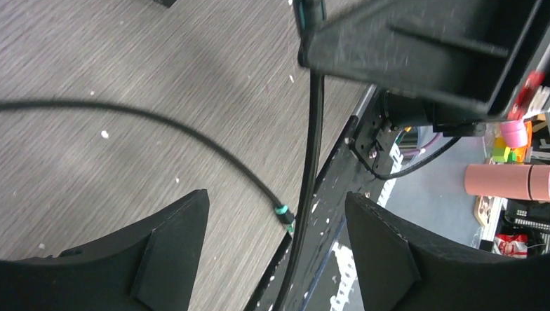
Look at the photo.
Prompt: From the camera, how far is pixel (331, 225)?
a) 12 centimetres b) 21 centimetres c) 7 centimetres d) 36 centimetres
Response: d) 36 centimetres

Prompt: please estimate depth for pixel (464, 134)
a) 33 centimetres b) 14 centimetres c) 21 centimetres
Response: a) 33 centimetres

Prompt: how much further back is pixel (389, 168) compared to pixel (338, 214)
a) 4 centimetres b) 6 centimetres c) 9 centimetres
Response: b) 6 centimetres

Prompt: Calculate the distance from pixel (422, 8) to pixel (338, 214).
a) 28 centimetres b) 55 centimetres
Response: a) 28 centimetres

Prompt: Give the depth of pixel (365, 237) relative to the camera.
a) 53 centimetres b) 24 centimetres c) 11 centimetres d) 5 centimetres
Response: c) 11 centimetres

